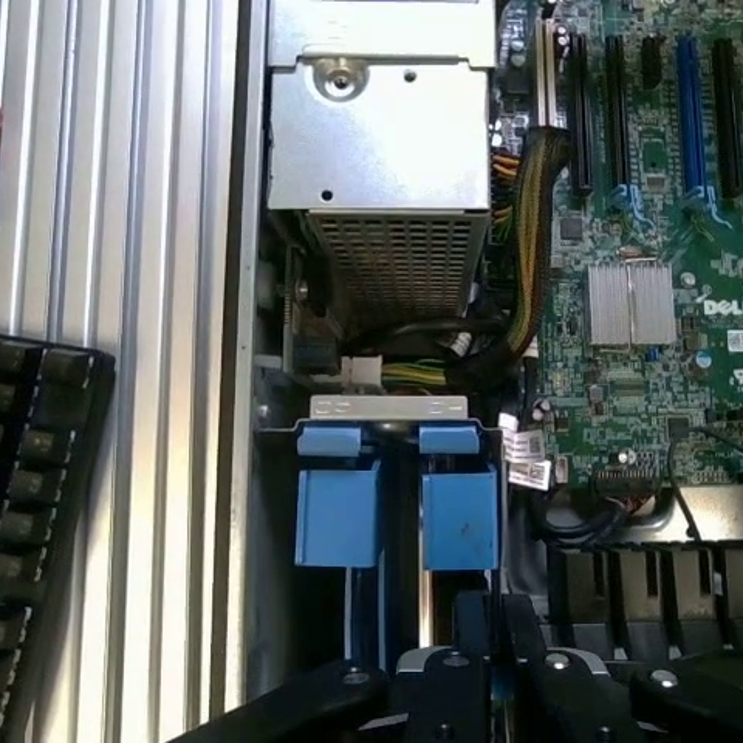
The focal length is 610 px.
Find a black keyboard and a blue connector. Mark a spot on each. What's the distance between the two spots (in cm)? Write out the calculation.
Black keyboard: pixel (28, 398), depth ~ 29.3 cm
Blue connector: pixel (698, 192), depth ~ 31.4 cm
Offset in the image plane ~ 35.1 cm
Depth offset = 31.4 - 29.3 = 2.1 cm
Straight-line distance = sqrt(offset in the image plane**2 + depth offset**2) = sqrt(35.1**2 + 2.1**2) = 35.2 cm
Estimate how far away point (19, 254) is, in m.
0.335
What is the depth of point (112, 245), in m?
0.339
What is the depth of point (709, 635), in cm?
22.4
